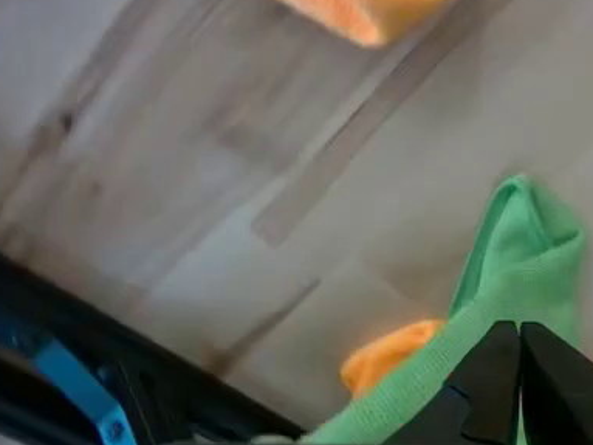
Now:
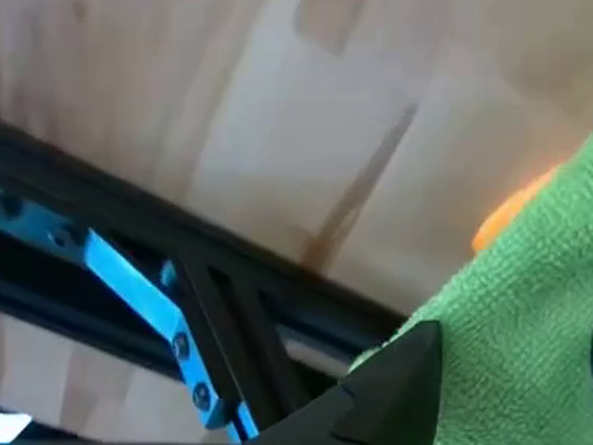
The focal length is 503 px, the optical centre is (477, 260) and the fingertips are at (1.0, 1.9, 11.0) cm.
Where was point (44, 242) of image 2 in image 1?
[8, 346]
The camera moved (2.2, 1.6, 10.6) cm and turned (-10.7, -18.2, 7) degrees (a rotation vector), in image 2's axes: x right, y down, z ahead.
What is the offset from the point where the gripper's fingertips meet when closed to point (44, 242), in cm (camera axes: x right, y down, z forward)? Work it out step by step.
Match in image 1: (8, 346)
Lens distortion: small
Without the rotation = (8, 346) rotated by (10.7, 18.2, -7) degrees = (255, 280)
Shift in x = 255 - 44 = 211 px
Pixels from centre = 255 - 477 = -222 px
Depth = (focal length × move right - pixels from centre × move ahead) / shift = (503 × 2.2 - (-222) × 10.6) / 211 = (1106.6 - (-2353.2)) / 211 = 3459.8 / 211 = 16.4 cm
Right of the camera ≈ -14.3 cm
Down from the camera ≈ -0.6 cm
Offset = (right, down, depth) - fingertips = (-14.3, -0.6, 16.4) - (1.0, 1.9, 11.0) = (-15.3, -2.5, 5.4) cm
If I closed now, would that point be between the fingertips? no
